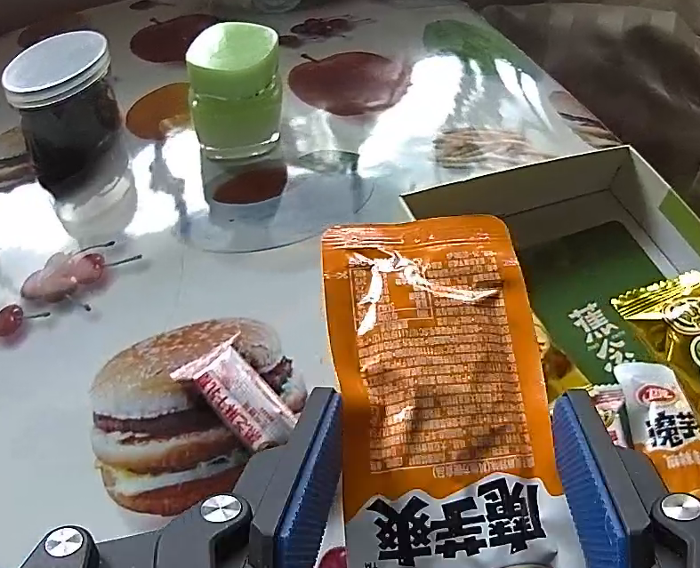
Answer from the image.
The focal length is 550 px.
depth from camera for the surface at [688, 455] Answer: 7.5 in
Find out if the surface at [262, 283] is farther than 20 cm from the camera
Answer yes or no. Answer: Yes
